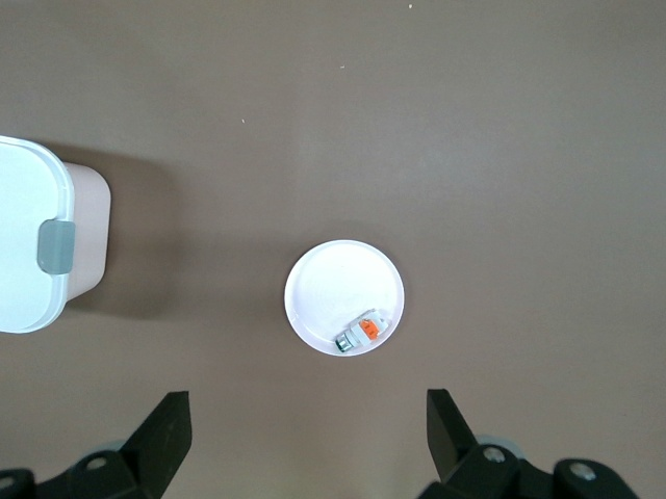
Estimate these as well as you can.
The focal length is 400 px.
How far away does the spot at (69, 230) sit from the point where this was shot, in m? Its depth is about 0.481 m.
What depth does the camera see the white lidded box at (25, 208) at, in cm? 47.3 cm, roughly.
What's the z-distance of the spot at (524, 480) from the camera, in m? 0.099 m.
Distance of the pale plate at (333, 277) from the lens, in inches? Depth: 24.7 in.
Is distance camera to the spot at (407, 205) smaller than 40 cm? No.
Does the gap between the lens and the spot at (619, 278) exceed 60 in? No.
